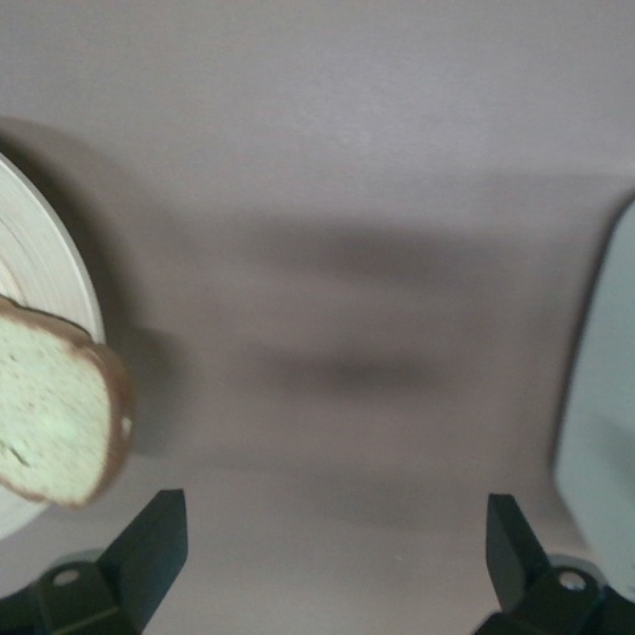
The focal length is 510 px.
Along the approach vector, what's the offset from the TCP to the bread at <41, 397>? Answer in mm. 163 mm.
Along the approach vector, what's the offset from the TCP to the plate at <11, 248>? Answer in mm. 191 mm.
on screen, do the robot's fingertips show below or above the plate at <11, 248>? Below.
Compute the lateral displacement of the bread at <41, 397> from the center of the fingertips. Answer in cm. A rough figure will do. 20 cm to the left.
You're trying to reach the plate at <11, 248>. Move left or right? Left.
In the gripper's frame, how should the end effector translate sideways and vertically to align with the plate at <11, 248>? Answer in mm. 232 mm to the left, 87 mm up.
